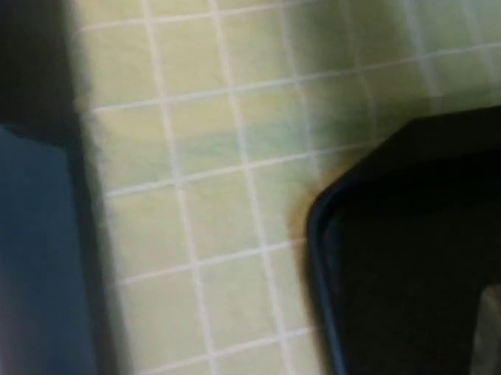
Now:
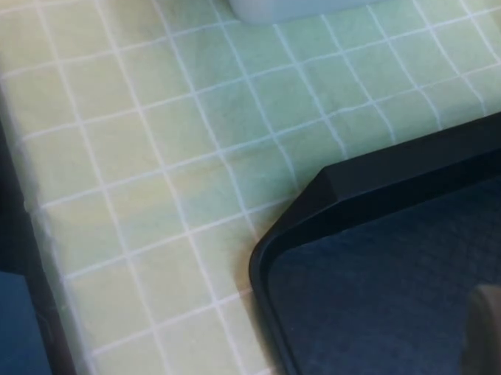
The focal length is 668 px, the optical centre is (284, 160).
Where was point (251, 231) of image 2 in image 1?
[315, 176]
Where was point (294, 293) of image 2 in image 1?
[351, 253]
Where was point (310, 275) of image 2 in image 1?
[371, 235]
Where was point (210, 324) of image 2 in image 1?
[255, 270]
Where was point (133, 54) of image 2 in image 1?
out of view
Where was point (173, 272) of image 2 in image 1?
[223, 207]
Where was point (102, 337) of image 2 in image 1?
[139, 265]
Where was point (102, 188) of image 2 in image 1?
[161, 100]
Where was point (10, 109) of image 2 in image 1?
out of view
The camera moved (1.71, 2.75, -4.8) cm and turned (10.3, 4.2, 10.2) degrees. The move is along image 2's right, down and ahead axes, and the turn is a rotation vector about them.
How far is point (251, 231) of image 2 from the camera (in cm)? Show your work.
In image 1: (315, 176)
Lens distortion: small
Corrected for the turn = (315, 176) rotated by (-10.3, -4.2, -10.2) degrees = (279, 296)
Disparity in y = 296 - 231 = 65 px
Pixels from centre = 296 - 160 = 136 px
Depth = (focal length · move down - pixels from centre · move ahead) / disparity = (668 · 2.75 - 136 · (-4.8)) / 65 = (1837 - (-652.8)) / 65 = 2489.8 / 65 = 38.3 cm
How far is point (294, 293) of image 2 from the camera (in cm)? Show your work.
In image 1: (351, 253)
Lens distortion: small
Corrected for the turn = (351, 253) rotated by (-10.3, -4.2, -10.2) degrees = (331, 369)
Disparity in y = 369 - 293 = 76 px
Pixels from centre = 369 - 160 = 209 px
Depth = (focal length · move down - pixels from centre · move ahead) / disparity = (668 · 2.75 - 209 · (-4.8)) / 76 = (1837 - (-1003.2)) / 76 = 2840.2 / 76 = 37.4 cm
